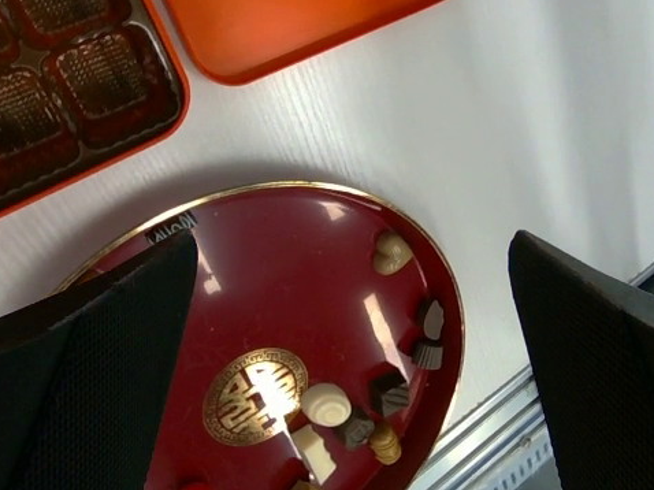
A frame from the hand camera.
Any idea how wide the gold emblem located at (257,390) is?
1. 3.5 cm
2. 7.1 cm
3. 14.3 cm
2
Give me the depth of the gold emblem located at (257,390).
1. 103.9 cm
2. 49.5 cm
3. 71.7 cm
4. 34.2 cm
4
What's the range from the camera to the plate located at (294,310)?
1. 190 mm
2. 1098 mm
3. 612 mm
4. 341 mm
4
